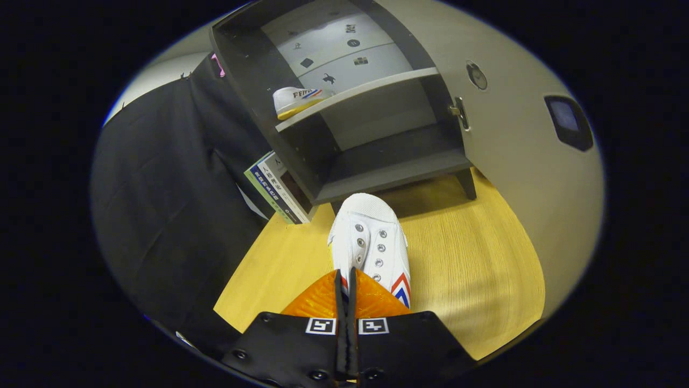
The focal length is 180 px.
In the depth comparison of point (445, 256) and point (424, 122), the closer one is point (445, 256).
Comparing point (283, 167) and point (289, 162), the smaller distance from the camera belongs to point (289, 162).
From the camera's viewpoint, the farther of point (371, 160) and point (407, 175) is point (371, 160).
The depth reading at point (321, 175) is 396 millimetres.
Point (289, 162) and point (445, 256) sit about 331 millimetres from each other.
